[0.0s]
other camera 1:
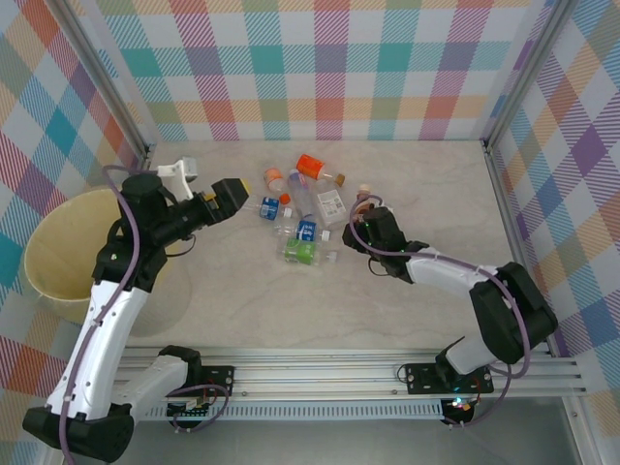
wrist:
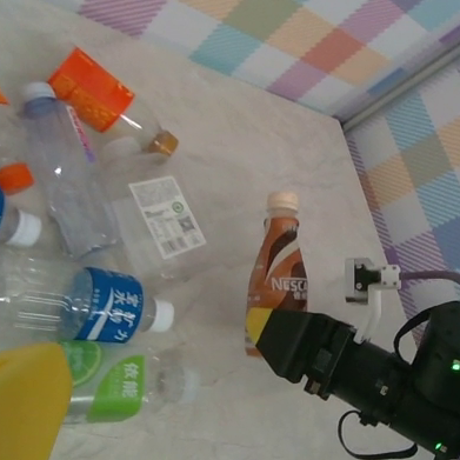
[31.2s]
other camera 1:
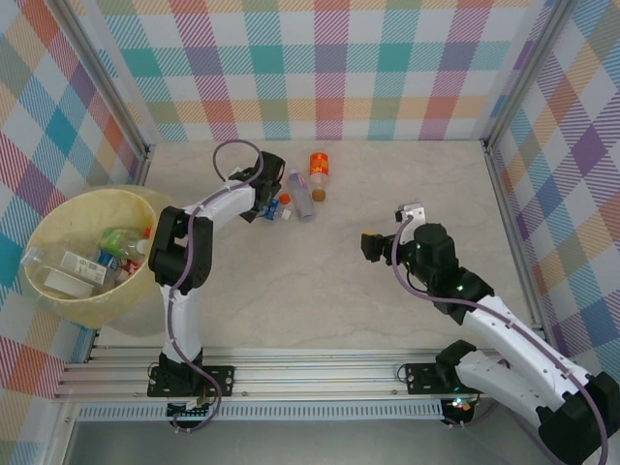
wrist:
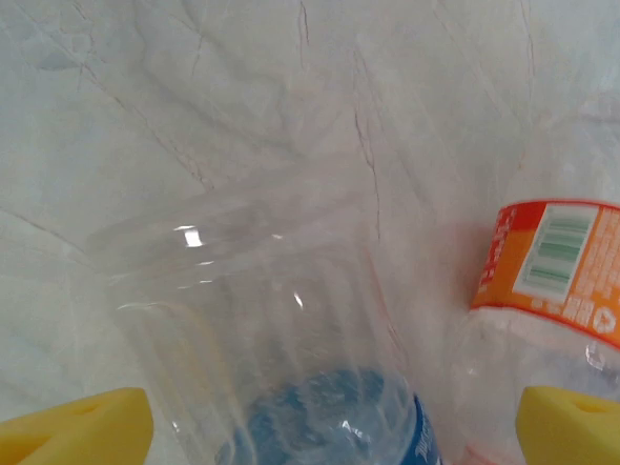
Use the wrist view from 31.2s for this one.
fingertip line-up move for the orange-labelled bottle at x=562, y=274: Right 0.07 m, up 0.01 m.
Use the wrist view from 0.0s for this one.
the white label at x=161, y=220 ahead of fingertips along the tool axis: 0.34 m.
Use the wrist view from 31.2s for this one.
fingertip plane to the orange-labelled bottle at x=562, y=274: 0.04 m.
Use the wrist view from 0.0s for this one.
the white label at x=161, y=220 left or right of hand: Left.
